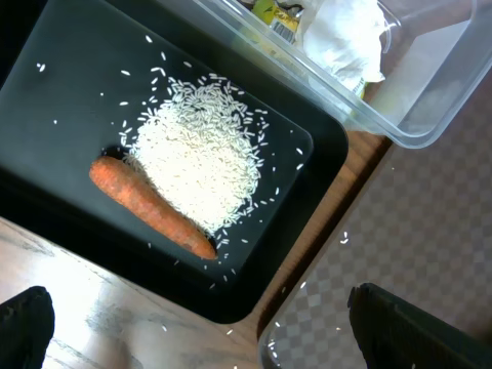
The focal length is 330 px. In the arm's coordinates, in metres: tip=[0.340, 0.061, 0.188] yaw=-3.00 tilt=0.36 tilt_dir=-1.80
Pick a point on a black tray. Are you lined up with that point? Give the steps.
Black tray: at (13, 145)
Going straight down, the gripper lands at: (167, 197)
Offset right in the picture: about -0.123 m
Offset up in the picture: about 0.043 m
Picture right, in the arm's axes = (cos(yaw), sin(yaw)) = (cos(-3.00), sin(-3.00)) = (-0.990, -0.141)
Picture up, in the arm's axes = (-sin(yaw), cos(yaw)) = (0.141, -0.990)
Move = offset right * picture right + offset up * picture up = -0.123 * (-0.990, -0.141) + 0.043 * (0.141, -0.990) = (0.128, -0.025) m
Target = tip + move = (0.340, 0.061) + (0.128, -0.025) = (0.468, 0.036) m
Length of the move = sqrt(0.128^2 + (-0.025)^2) = 0.130 m
Lined up (within 0.02 m)? 0.130 >= 0.02, so no
